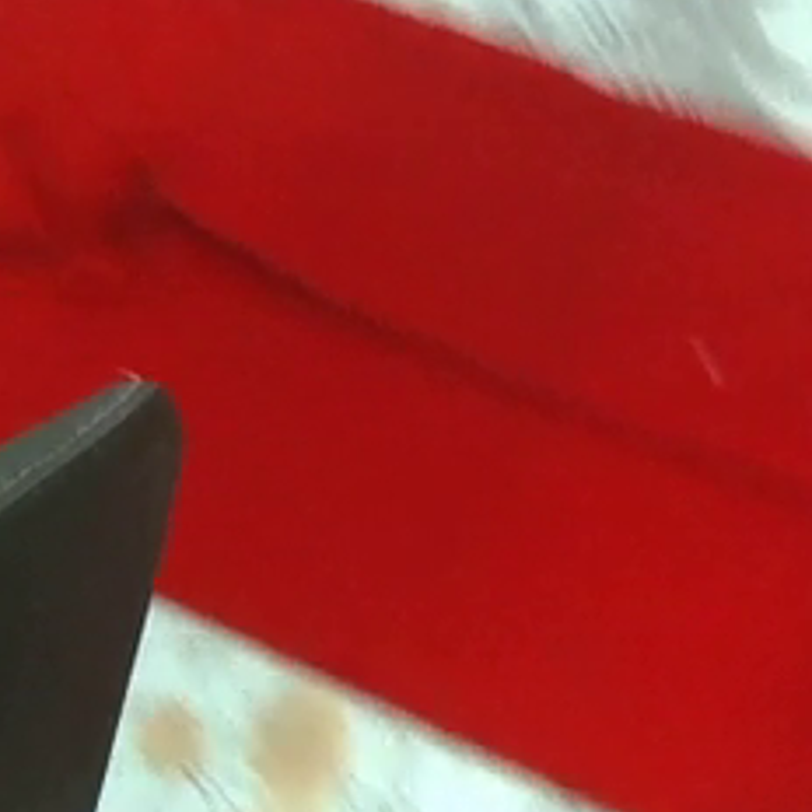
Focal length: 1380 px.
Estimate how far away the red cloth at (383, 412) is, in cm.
47.1
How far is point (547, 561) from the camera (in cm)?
41.2
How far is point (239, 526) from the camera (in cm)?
42.3
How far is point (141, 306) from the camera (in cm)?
45.8
